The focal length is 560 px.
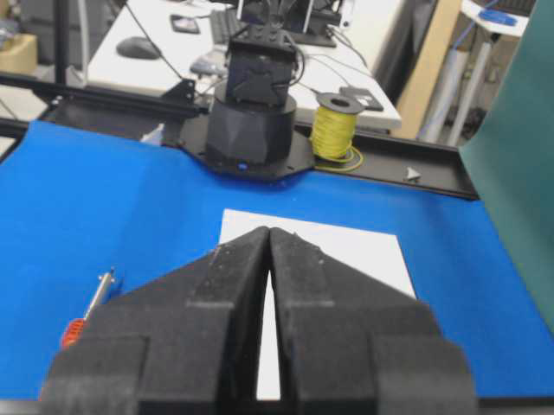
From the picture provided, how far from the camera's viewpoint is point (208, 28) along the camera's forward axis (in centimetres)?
138.7

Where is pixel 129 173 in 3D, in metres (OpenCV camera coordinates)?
(-0.185, -0.054, 0.721)

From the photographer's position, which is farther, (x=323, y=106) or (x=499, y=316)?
(x=323, y=106)

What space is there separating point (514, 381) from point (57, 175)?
555 millimetres

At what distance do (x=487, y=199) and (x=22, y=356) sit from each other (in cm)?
60.7

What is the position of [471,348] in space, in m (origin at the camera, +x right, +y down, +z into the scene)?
(0.192, 0.129, 0.545)

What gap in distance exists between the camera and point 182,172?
2.436ft

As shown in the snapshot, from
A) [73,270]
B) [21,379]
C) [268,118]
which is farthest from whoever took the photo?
[268,118]

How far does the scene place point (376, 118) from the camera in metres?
1.050

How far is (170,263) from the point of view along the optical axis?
0.583m

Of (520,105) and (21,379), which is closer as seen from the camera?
(21,379)

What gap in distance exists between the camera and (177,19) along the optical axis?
54.98 inches

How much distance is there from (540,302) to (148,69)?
0.800m

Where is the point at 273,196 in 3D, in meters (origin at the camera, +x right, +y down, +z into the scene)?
(0.001, -0.024, 0.724)

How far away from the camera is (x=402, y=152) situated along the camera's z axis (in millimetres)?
906

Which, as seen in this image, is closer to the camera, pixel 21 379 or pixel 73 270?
pixel 21 379

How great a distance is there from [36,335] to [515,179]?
22.42 inches

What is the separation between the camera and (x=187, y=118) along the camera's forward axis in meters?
0.890

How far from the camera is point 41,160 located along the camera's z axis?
2.355 ft

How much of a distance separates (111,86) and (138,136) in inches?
9.20

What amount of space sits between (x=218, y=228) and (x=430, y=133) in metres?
2.008

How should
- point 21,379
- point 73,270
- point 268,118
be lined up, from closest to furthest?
1. point 21,379
2. point 73,270
3. point 268,118

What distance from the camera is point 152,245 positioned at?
1.986 feet
